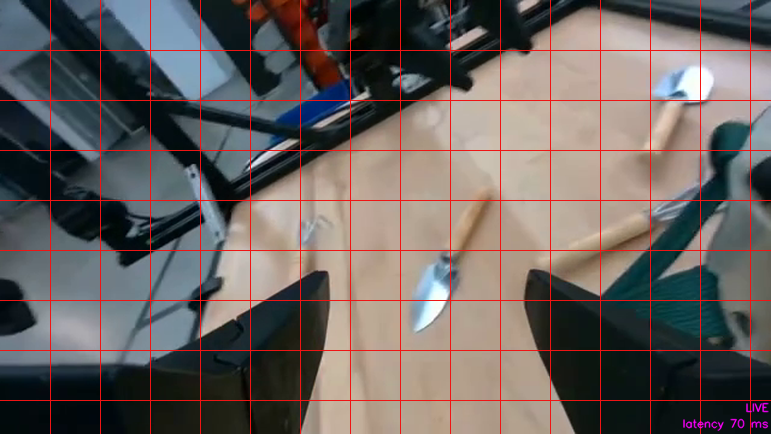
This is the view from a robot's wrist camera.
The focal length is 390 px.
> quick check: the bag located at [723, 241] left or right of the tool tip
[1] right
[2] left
1
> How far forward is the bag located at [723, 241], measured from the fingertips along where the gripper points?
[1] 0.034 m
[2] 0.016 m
1
